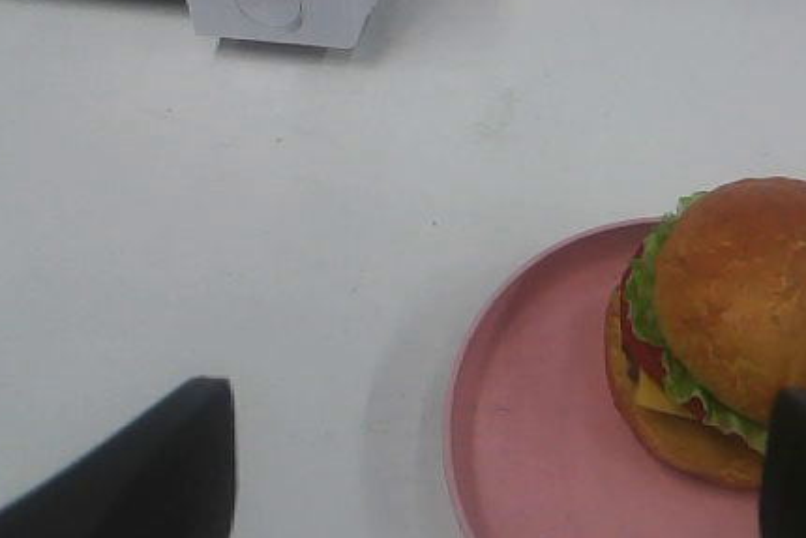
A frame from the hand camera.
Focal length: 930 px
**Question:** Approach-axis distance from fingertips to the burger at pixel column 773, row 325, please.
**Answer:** 16.1 centimetres ahead.

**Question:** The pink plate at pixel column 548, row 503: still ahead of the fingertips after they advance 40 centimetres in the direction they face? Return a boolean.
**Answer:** false

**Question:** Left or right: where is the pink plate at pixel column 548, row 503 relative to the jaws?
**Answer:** Right for the pink plate at pixel column 548, row 503.

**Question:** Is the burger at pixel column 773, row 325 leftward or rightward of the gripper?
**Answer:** Right, judging by the image.

